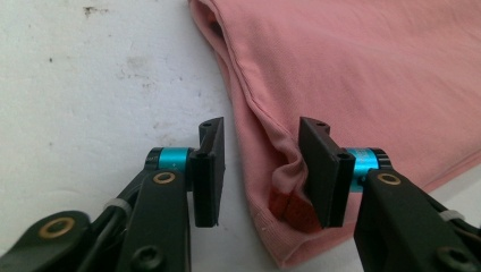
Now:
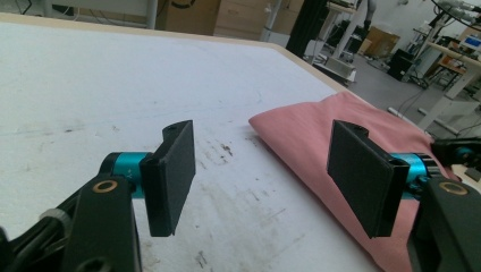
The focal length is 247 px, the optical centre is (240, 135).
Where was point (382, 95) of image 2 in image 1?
out of view
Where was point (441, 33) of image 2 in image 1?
out of view
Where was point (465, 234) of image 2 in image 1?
on the gripper
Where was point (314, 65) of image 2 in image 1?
out of view
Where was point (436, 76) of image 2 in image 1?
out of view
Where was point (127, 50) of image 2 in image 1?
out of view
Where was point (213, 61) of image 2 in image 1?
out of view
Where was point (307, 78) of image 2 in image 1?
out of view
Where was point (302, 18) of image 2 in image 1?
out of view
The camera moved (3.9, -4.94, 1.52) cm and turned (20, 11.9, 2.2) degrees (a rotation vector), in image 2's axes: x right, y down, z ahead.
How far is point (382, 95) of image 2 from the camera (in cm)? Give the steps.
In image 1: out of view, so can't triangulate
Depth: about 307.6 cm
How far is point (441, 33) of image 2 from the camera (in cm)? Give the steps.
In image 1: out of view, so can't triangulate
Depth: about 404.5 cm
